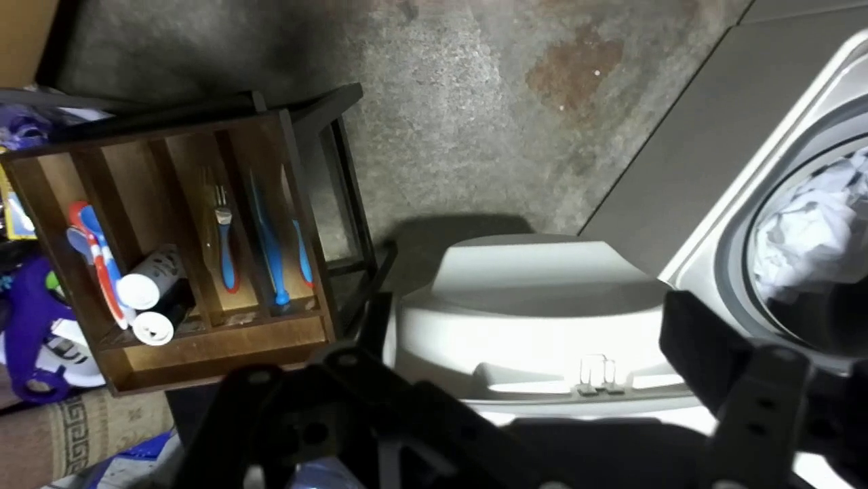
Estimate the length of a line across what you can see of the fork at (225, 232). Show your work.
Actual span ~ 12.9 cm
Opposite edges: (220, 186), (232, 293)
Span in pixels = sqrt((232 - 220)**2 + (293 - 186)**2) = 108 px
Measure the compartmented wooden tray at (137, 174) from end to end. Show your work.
Actual span ~ 29.7 cm
Opposite edges: (58, 275), (316, 232)
Span in pixels = sqrt((316 - 58)**2 + (275 - 232)**2) = 262 px
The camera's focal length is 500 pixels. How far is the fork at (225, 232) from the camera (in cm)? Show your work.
Distance from the camera = focal length * actual span / span in pixels = 500 * 12.9 / 108 = 59.7 cm
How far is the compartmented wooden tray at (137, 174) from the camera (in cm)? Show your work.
Distance from the camera = focal length * actual span / span in pixels = 500 * 29.7 / 262 = 56.7 cm
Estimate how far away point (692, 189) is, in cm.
107.0
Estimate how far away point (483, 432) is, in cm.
8.5
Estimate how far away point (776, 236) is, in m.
0.960
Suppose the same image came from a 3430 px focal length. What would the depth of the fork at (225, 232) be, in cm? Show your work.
Distance from the camera = focal length * actual span / span in pixels = 3430 * 12.9 / 108 = 409.7 cm
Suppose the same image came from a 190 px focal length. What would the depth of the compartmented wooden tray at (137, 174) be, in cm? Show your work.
Distance from the camera = focal length * actual span / span in pixels = 190 * 29.7 / 262 = 21.5 cm
